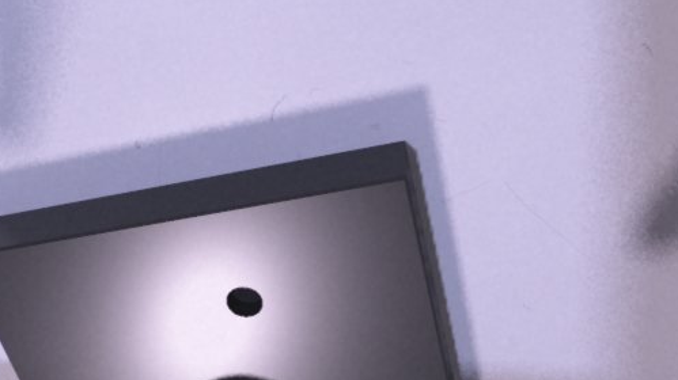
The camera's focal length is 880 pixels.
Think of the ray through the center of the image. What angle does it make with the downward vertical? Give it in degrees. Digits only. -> 28
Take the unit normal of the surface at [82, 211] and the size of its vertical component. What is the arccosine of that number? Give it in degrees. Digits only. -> 90
